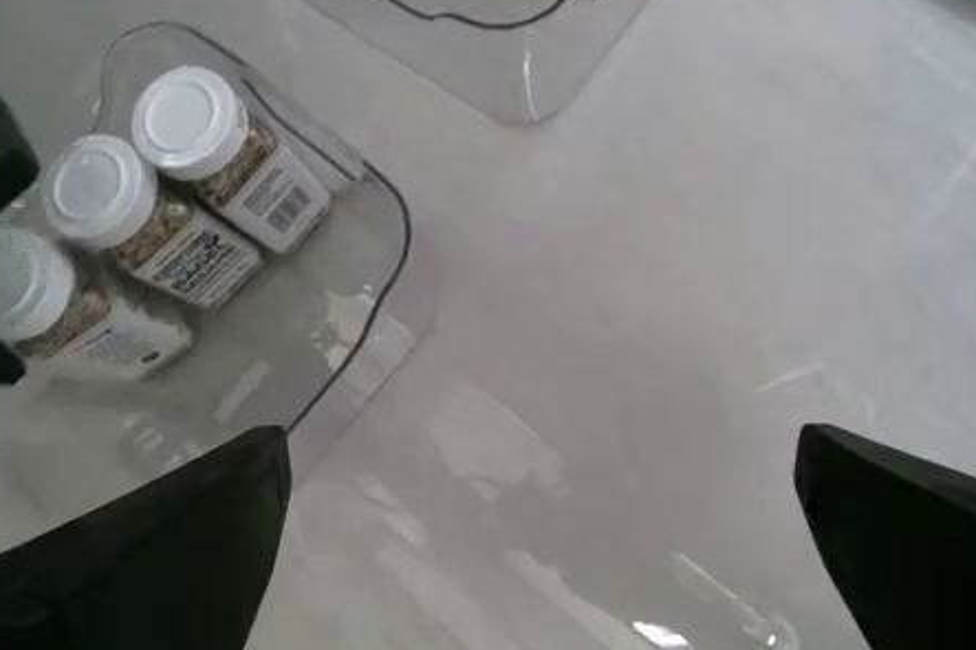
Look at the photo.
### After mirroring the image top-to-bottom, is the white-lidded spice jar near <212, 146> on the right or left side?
left

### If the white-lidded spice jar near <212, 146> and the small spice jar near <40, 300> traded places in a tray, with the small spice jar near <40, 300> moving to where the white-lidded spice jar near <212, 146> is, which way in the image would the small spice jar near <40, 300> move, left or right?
right

